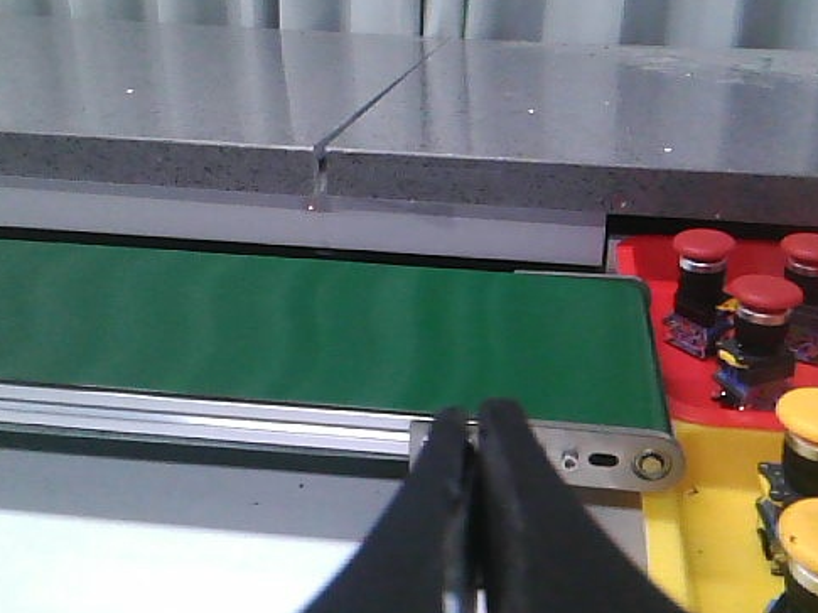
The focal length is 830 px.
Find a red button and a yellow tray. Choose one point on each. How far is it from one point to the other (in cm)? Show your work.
Red button: at (700, 244), depth: about 51.2 cm
Yellow tray: at (704, 553), depth: about 37.6 cm
Difference in the image plane: about 14.3 cm
Depth difference = 51.2 - 37.6 = 13.6 cm
Distance = sqrt(difference in the image plane^2 + depth difference^2) = sqrt(14.3^2 + 13.6^2) = 19.7 cm
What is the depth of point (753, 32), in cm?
124.6
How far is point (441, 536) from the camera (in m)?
0.080
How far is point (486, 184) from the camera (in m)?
0.627
